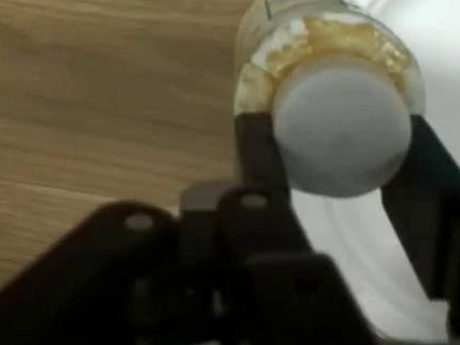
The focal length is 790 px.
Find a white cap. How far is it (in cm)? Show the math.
Location: (342, 115)
Edge pixels: (342, 55), (342, 197)
Span in pixels = 197 − 55 = 142 px
Actual span ≈ 2.8 cm
Depth = focal length × actual span ÷ span in pixels = 790 × 2.8 ÷ 142 = 15.6 cm
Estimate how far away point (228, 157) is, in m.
0.34
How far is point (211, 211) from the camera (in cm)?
13.1
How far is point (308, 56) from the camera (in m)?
0.17
